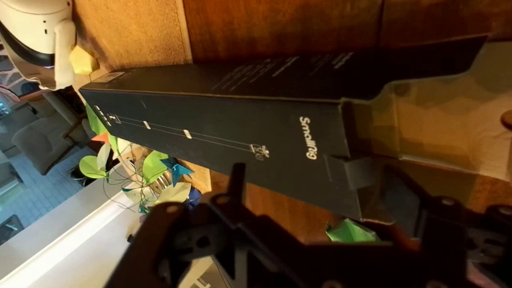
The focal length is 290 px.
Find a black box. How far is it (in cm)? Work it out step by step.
Position in the image: (225, 113)
Edges: (281, 57), (294, 197)
Apparent size = √((294 - 281)² + (197 - 57)²) = 141 px
Actual size ≈ 10.8 cm
Depth = focal length × actual size / apparent size = 290 × 10.8 / 141 = 22.2 cm
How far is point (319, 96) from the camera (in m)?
0.154
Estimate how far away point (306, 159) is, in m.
0.183
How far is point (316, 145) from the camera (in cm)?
16.8
